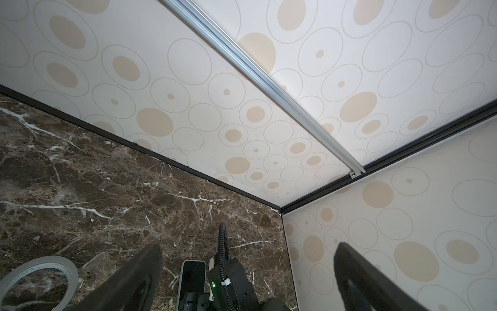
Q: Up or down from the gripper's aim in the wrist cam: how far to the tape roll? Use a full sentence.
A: The up/down offset of the tape roll from the tool axis, in the gripper frame, is 8.4 inches down.
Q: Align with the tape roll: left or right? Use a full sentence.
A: To grasp the tape roll, the jaws have to slide left.
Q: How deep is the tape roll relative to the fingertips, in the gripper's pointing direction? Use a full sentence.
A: Ignoring sideways offset, the tape roll is ahead of the fingertips along the gripper's pointing direction by 5.3 inches.
